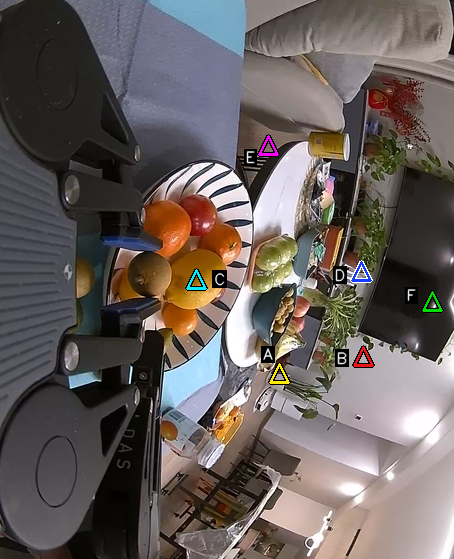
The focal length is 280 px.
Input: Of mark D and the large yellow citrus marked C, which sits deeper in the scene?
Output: Mark D, by depth.
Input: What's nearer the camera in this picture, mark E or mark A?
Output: Mark E is nearer.
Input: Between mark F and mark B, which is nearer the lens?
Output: Looks like mark F.
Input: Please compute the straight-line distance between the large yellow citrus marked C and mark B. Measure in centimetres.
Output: 305cm
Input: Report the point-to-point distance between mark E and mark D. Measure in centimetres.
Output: About 146cm.
